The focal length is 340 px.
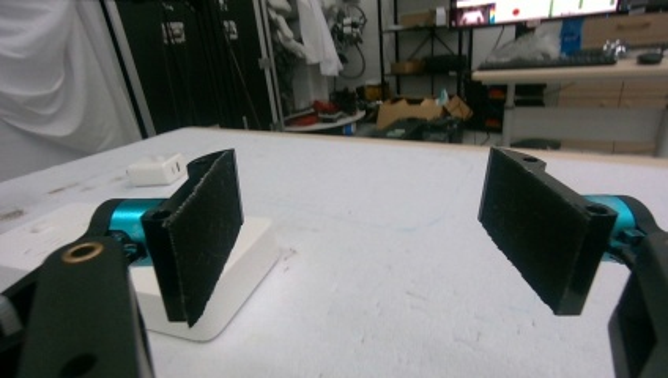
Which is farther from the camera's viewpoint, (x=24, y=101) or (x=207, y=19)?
(x=207, y=19)

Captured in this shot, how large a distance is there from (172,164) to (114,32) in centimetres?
146.5

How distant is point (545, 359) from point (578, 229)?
0.378ft

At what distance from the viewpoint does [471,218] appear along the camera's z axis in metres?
0.27

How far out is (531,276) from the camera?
0.09 m

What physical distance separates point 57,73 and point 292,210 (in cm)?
155.4

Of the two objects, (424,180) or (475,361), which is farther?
(424,180)

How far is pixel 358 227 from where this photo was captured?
0.28 meters

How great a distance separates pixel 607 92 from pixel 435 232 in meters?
1.95

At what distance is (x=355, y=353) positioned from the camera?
0.17 meters

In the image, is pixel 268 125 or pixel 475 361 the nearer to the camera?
pixel 475 361

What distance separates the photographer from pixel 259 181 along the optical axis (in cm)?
39.1

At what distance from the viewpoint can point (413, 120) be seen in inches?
73.99

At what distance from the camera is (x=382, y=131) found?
1.74m

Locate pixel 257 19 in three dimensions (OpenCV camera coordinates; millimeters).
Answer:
(-524, -1161, 2346)

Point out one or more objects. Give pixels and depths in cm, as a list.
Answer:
- adapter (158, 169): 40.4 cm

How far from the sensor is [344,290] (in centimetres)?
21.0

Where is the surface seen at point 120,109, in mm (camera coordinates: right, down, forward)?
(-996, -369, 1590)
